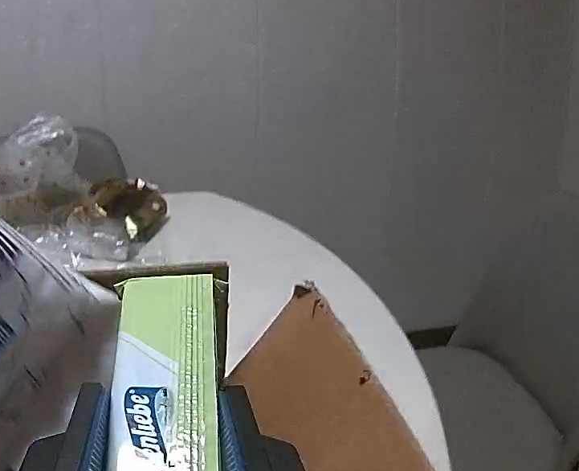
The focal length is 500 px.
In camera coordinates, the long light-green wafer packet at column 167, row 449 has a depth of 10.2 cm.
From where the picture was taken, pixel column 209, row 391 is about 11.7 cm away.
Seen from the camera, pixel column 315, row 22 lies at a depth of 124.2 cm.
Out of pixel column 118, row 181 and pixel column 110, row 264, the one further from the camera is pixel column 118, row 181.
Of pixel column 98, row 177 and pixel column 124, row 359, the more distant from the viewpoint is pixel column 98, row 177.
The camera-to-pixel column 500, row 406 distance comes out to 87.9 cm.
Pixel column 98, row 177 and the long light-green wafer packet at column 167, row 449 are 113.8 cm apart.
